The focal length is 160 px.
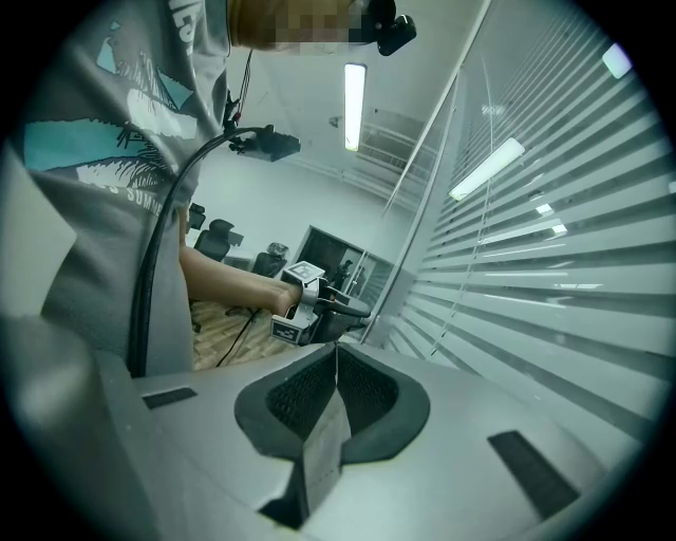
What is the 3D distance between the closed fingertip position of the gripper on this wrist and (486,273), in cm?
17.8

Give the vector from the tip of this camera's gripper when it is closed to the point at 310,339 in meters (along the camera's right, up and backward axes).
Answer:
(-0.049, -0.087, -0.177)

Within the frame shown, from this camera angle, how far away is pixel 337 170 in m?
2.862

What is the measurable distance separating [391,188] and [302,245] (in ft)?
7.125

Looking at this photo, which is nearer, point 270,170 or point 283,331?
point 283,331

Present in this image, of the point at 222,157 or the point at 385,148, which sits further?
the point at 222,157

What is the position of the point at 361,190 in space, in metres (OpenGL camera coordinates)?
(0.485, 1.653, -3.273)

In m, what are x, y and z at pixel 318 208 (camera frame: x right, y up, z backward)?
(-0.458, 1.245, -3.310)

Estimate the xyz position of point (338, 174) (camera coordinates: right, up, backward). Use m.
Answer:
(-0.022, 1.822, -2.916)

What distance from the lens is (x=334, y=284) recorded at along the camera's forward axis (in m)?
3.412

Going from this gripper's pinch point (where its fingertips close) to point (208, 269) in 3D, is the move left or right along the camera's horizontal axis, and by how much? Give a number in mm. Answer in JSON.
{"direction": "left", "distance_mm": 234}

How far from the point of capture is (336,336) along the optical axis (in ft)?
0.976

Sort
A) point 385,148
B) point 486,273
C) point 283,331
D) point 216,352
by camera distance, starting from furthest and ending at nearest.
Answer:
point 385,148
point 216,352
point 283,331
point 486,273

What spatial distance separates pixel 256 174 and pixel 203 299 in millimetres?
4173

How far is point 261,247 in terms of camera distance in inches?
130.23

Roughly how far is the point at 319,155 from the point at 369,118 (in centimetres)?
138.6

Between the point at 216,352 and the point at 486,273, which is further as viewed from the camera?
the point at 216,352

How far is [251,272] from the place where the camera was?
205.9 centimetres

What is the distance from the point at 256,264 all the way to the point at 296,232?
4.832ft

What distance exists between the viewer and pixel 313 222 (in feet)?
10.896

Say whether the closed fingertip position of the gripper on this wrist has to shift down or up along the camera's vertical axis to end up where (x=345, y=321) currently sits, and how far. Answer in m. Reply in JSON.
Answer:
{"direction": "down", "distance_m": 0.055}

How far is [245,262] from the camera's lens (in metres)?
2.202

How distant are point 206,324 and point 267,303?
2056 mm

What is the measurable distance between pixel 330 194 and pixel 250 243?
207.4 centimetres

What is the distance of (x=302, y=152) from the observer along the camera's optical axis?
3.281 meters

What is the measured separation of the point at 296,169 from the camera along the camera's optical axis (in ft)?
10.760

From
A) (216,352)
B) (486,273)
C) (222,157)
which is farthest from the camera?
(222,157)
